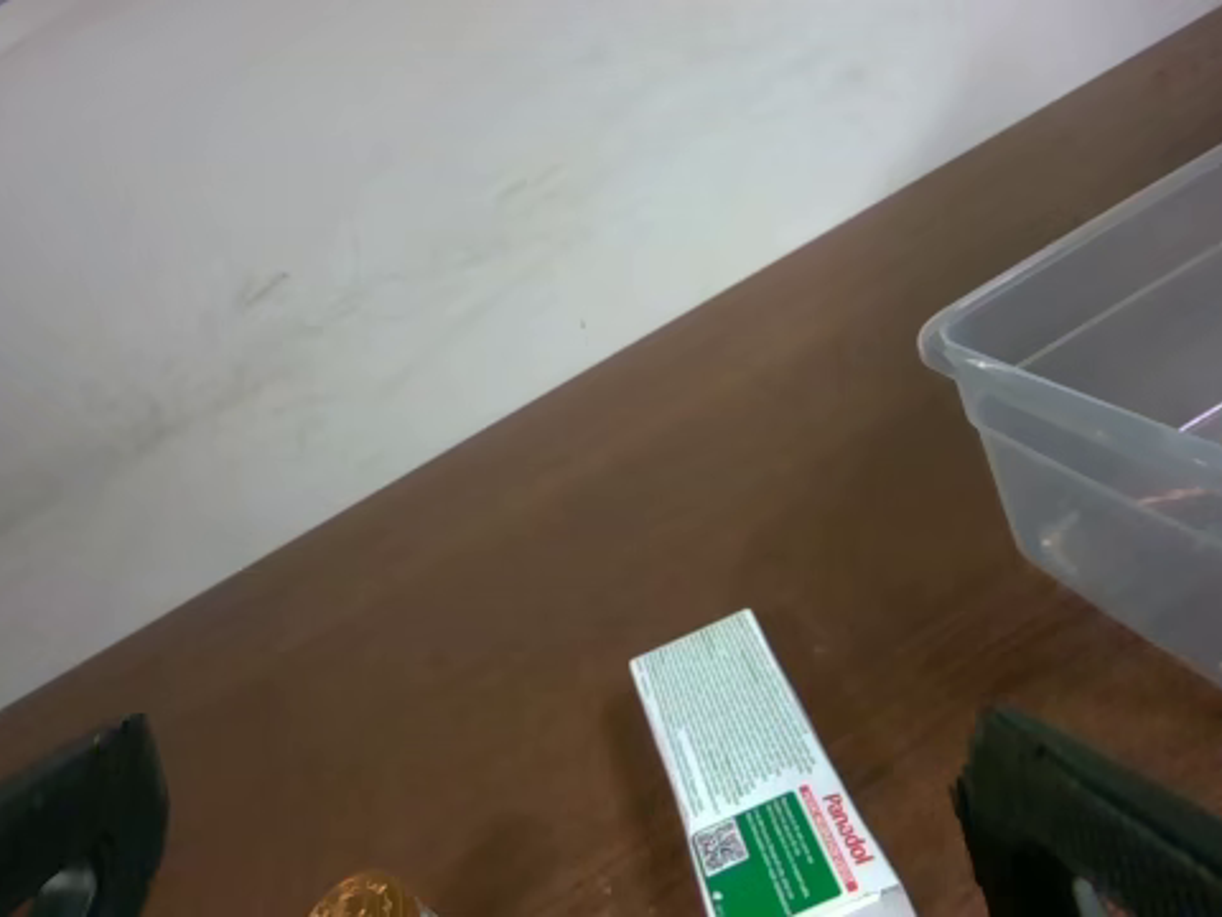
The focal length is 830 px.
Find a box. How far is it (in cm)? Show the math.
Location: (780, 839)
Edges: (686, 830), (825, 761)
Apparent size = sqrt((825 - 686)^2 + (830 - 761)^2) = 155 px
Real size ≈ 4.7 cm
Distance = focal length * real size / apparent size = 830 * 4.7 / 155 = 25.2 cm
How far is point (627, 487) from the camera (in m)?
0.48
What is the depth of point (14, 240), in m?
0.52
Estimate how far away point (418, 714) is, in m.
0.40
